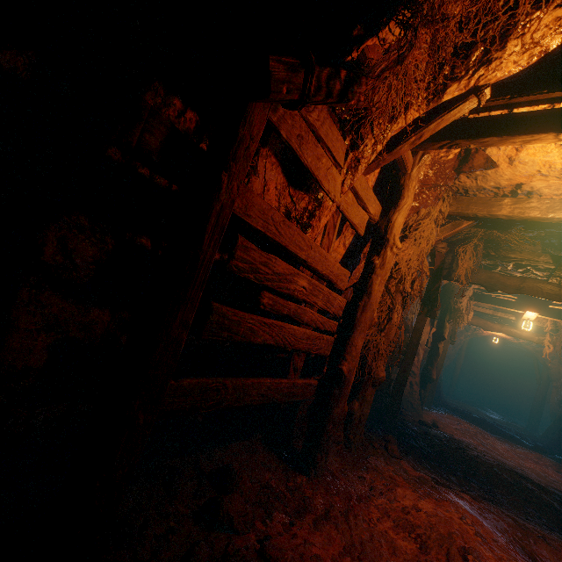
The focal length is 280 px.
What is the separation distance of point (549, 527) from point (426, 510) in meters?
2.89

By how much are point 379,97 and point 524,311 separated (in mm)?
9488

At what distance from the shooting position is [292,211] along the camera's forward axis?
2.58 metres

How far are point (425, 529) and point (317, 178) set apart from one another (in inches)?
146

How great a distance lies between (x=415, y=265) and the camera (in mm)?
4363

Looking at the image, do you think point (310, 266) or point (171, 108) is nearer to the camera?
point (171, 108)

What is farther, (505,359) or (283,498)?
(505,359)

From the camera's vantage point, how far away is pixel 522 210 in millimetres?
4023

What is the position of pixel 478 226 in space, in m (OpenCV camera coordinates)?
(3.64, -1.00, 5.18)

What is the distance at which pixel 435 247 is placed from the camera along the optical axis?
5602 mm

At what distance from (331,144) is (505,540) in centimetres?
483

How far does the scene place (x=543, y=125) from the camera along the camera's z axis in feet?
8.84

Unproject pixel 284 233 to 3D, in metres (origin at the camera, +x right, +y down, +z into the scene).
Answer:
(0.02, -0.38, 2.24)

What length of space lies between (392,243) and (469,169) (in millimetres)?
1939

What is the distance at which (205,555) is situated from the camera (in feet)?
5.88

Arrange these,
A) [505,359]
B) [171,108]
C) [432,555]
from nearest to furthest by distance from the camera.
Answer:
[171,108] < [432,555] < [505,359]

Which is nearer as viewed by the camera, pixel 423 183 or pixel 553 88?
pixel 553 88

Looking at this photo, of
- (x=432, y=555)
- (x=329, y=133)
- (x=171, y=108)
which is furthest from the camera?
(x=432, y=555)

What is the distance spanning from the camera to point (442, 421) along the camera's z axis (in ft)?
30.0

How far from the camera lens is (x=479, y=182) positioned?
4383mm

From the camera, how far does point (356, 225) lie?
319 centimetres

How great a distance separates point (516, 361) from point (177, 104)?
26805mm

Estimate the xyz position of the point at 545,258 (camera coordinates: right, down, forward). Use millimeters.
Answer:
(4902, -415, 5203)
